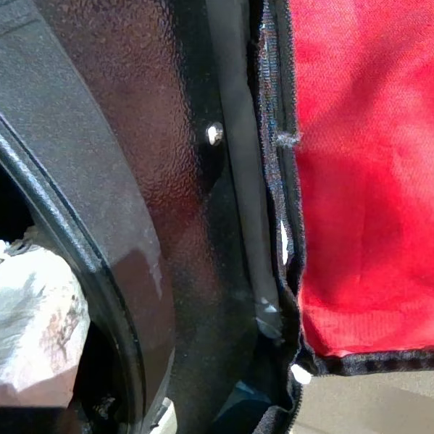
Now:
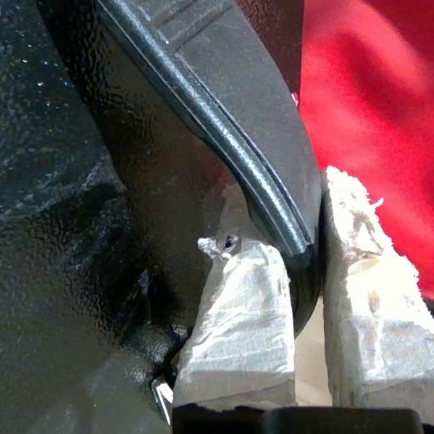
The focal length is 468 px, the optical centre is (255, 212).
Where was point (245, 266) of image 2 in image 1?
moved
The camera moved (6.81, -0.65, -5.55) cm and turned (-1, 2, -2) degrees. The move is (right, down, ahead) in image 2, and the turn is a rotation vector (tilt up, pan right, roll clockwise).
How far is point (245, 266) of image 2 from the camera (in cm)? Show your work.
Same point in image 1: it moved, so can't triangulate
Estimated depth ≈ 9.0 cm
